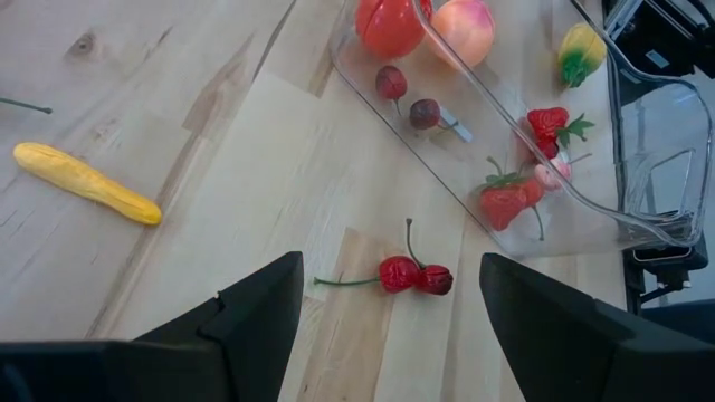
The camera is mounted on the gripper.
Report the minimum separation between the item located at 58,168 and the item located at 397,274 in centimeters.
12 centimetres
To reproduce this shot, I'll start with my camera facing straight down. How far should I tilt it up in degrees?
31°
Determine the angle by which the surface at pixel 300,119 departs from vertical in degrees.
90°
